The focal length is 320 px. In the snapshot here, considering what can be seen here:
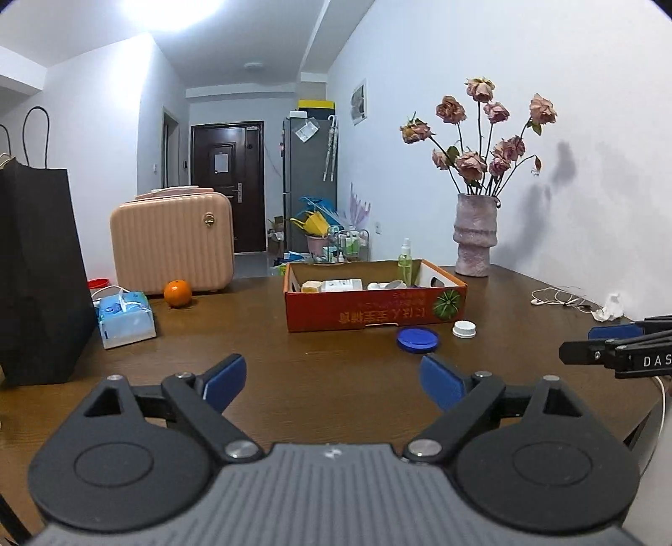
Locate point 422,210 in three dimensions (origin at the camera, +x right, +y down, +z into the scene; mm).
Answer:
(464, -363, 1591)

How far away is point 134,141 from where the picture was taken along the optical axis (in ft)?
7.339

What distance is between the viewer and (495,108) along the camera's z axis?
1.974ft

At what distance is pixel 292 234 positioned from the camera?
337.0 cm

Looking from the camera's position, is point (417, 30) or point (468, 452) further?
point (417, 30)

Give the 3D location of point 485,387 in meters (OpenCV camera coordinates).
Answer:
(0.046, 0.033, 0.084)

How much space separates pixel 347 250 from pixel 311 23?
7.755 ft

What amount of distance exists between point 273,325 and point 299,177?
2.898 metres

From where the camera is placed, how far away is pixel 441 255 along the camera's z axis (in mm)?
1455

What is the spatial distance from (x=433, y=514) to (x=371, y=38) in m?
2.712

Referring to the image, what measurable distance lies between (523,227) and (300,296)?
80.6 centimetres

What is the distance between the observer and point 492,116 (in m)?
0.616

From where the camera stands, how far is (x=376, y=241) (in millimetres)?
2279

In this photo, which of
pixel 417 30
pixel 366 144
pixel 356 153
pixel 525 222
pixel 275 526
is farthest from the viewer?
pixel 356 153

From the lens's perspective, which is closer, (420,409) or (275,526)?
(275,526)

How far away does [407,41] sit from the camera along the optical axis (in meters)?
1.432

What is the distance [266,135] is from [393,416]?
16.389ft

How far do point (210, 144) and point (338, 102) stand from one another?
2429mm

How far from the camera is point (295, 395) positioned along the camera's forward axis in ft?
1.180

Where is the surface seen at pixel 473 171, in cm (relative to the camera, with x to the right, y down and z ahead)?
(32.7, -25.5, 66.2)

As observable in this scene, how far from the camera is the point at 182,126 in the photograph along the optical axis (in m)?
3.786

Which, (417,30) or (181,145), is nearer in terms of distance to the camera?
(417,30)

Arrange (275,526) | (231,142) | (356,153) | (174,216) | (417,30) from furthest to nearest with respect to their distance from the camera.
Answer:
(231,142), (356,153), (417,30), (174,216), (275,526)
